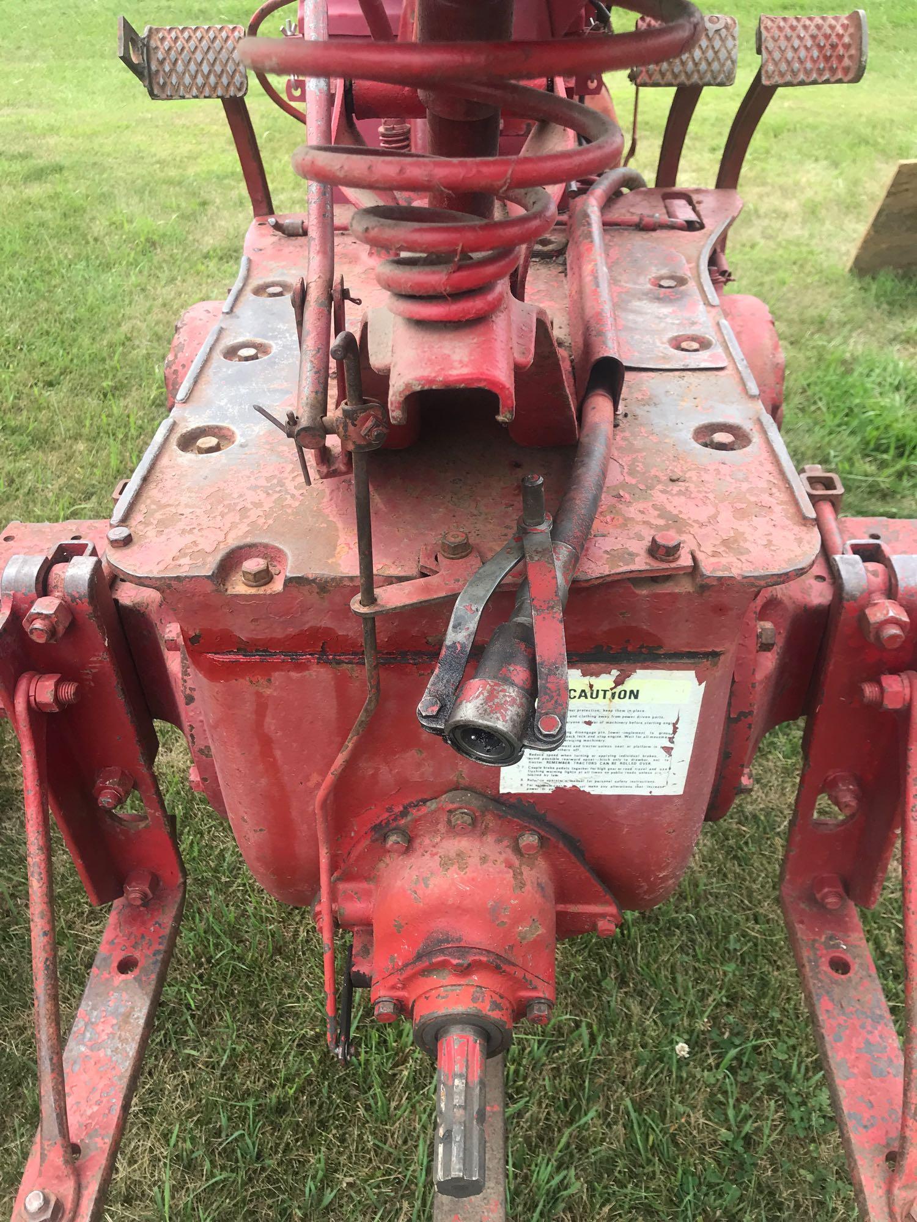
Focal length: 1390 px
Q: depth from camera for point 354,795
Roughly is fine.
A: Maybe 43 inches.
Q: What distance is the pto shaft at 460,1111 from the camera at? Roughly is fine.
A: Roughly 38 inches.
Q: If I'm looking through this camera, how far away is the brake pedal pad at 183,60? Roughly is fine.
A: 57 inches from the camera.
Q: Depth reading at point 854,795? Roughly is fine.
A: 48 inches.
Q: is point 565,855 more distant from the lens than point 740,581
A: yep
